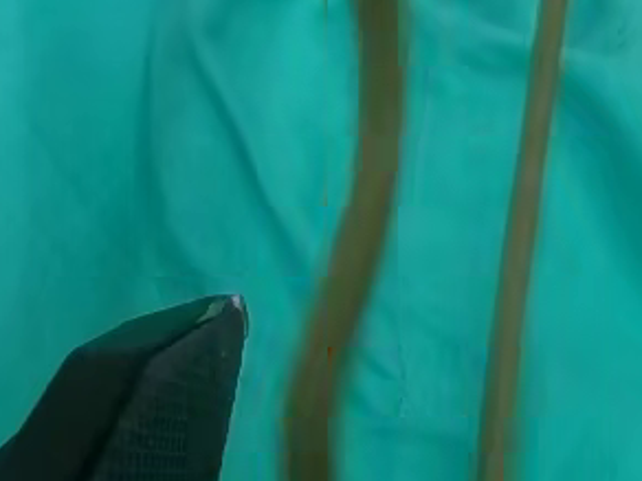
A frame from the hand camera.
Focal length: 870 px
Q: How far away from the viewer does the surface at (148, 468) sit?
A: ~0.079 metres.
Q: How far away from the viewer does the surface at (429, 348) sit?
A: ~0.177 metres.
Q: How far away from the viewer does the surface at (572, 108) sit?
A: ~0.193 metres.
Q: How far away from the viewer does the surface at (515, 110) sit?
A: ~0.196 metres.
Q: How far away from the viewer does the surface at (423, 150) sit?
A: ~0.194 metres.
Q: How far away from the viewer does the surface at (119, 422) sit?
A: ~0.074 metres.
